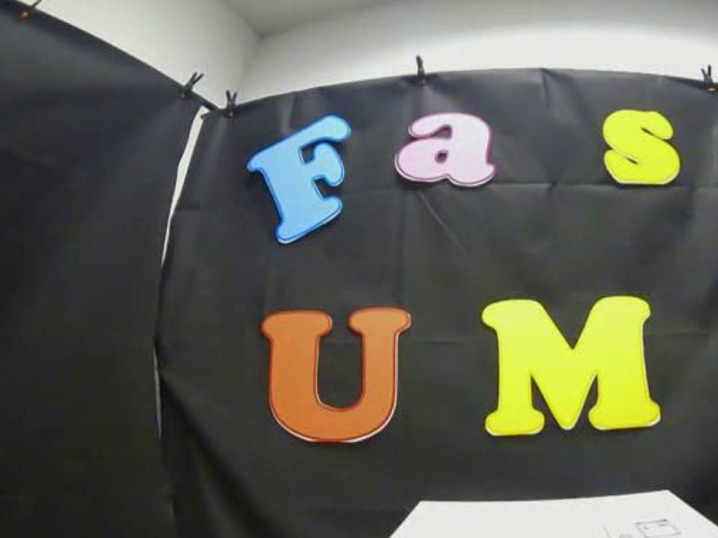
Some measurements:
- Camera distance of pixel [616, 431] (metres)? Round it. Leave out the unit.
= 0.66
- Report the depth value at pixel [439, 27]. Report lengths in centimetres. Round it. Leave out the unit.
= 127
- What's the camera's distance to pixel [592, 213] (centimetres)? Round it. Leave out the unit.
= 85
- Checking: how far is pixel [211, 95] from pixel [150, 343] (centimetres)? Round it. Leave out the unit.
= 84
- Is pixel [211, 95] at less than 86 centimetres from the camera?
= no
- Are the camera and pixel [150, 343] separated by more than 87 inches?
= no
